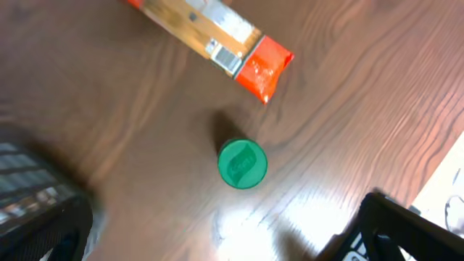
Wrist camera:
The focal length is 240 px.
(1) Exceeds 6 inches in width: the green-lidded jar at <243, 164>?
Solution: No.
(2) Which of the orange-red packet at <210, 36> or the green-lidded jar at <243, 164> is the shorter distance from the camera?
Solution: The green-lidded jar.
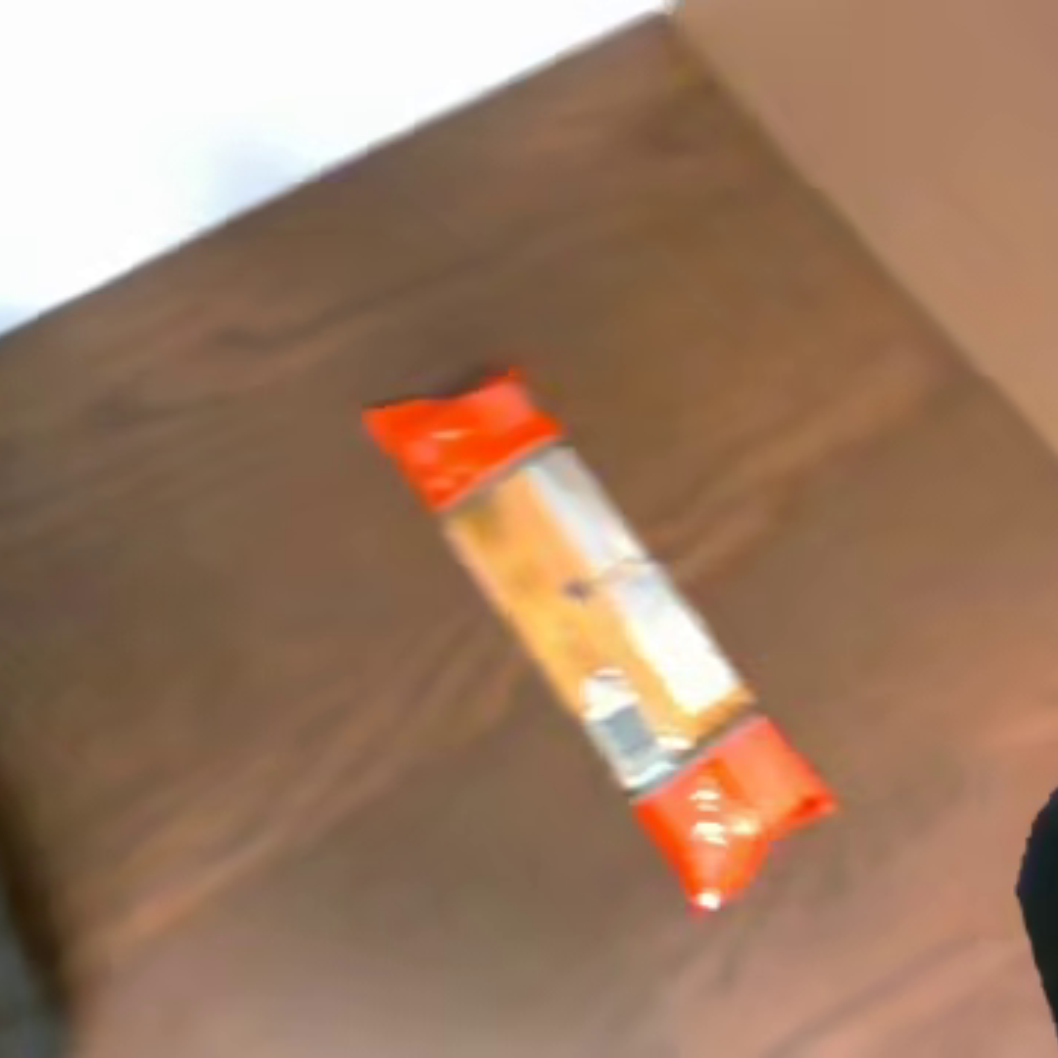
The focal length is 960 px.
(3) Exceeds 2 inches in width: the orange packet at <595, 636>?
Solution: Yes.
